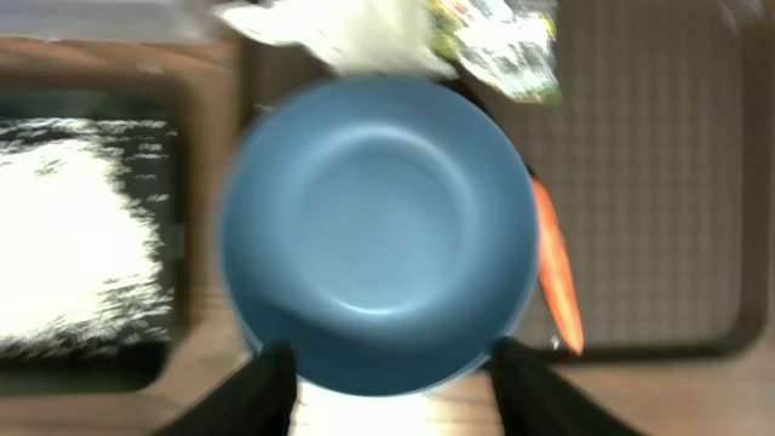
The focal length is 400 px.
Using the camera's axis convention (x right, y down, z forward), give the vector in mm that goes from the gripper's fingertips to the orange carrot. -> [119, 6, 187]
